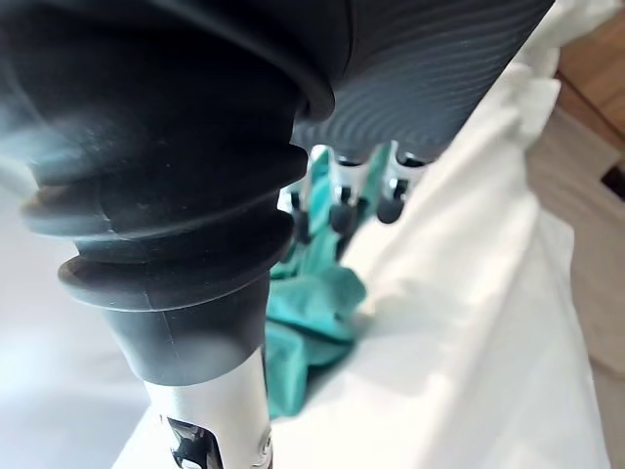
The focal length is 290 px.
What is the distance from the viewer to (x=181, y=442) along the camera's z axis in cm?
7.1

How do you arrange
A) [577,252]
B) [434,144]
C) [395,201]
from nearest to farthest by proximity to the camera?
[434,144] < [395,201] < [577,252]

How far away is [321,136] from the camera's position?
0.100m

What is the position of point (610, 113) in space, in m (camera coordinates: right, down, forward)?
(0.582, -0.254, 0.548)

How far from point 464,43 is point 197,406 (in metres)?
0.100

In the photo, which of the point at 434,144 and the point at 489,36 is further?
the point at 434,144

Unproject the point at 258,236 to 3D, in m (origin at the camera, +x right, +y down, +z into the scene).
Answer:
(-0.010, -0.002, 0.061)

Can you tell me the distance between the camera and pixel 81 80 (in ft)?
0.126

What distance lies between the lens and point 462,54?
65 mm

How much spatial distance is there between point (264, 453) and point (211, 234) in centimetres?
7.7

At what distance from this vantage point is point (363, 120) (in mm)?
87

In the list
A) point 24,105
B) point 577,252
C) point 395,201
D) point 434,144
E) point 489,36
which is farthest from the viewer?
point 577,252

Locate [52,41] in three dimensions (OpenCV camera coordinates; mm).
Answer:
(-32, -26, 36)

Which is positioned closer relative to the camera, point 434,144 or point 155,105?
point 155,105

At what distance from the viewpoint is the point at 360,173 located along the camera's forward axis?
14.3 centimetres

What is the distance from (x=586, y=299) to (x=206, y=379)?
374 mm

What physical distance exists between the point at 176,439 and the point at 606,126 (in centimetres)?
84.4

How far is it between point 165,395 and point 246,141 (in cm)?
6.0

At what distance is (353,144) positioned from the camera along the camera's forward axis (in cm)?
10.5

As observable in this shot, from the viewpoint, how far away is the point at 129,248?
0.178ft

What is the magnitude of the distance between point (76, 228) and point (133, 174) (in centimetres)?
1.5

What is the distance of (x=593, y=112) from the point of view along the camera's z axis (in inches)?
21.90
